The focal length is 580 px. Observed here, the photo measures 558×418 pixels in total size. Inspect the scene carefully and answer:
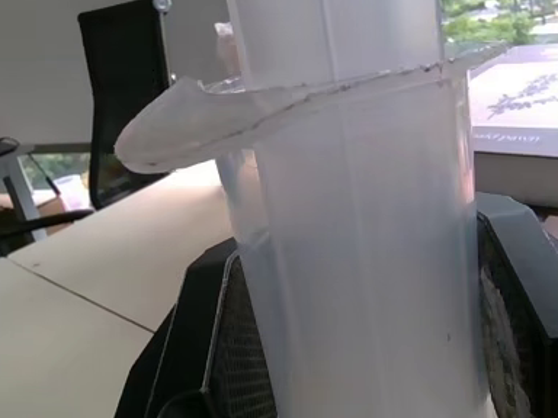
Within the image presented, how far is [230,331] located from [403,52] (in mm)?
42

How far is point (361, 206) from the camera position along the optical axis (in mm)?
72

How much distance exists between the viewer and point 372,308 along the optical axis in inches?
2.98

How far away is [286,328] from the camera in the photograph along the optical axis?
8.1cm

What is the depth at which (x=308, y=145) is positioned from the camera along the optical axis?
0.070 metres

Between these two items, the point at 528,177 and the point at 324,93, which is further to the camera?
the point at 528,177

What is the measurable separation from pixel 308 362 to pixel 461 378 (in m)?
0.023

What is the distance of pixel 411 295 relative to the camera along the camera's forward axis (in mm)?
76

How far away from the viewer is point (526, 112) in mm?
337

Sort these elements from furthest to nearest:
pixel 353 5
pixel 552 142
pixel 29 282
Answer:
1. pixel 29 282
2. pixel 552 142
3. pixel 353 5

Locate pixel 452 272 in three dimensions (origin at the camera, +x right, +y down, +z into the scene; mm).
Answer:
(24, 9, 77)

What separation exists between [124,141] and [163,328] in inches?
1.05

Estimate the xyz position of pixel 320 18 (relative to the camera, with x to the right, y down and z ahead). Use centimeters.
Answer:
(0.5, -2.3, 6.8)

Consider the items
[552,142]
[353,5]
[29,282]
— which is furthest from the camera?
[29,282]

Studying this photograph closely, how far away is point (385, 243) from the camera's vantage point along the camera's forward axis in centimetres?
7.3

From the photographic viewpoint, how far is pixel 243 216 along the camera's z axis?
0.079 m

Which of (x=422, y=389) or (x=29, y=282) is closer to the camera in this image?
(x=422, y=389)

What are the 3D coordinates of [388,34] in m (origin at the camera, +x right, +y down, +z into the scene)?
(0.013, -0.021, 0.069)

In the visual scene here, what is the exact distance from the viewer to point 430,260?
75 millimetres

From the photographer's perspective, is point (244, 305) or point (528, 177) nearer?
point (244, 305)

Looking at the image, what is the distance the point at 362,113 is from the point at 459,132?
16mm
